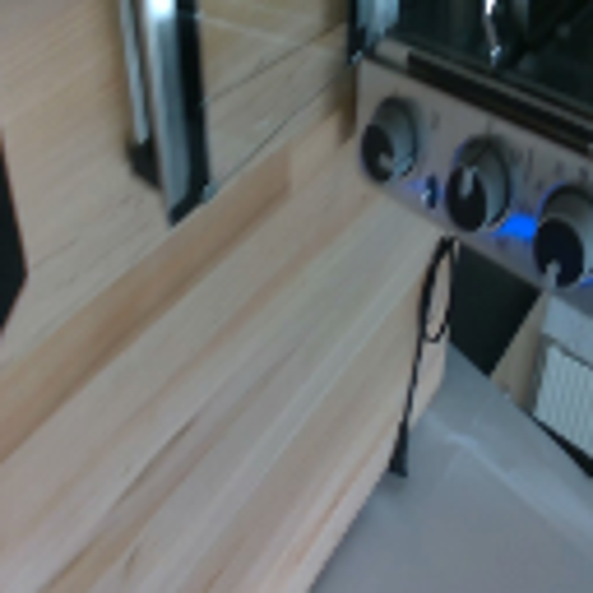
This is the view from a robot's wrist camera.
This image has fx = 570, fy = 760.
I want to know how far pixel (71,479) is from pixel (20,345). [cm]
The distance is about 7.9 centimeters.
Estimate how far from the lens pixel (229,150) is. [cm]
35.3 centimeters, roughly.
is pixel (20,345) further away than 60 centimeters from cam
no
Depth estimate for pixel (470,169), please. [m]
Maybe 0.350 meters.
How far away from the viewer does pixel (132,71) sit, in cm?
Roughly 27.0 centimeters.
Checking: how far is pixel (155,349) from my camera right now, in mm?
Roughly 356 millimeters.
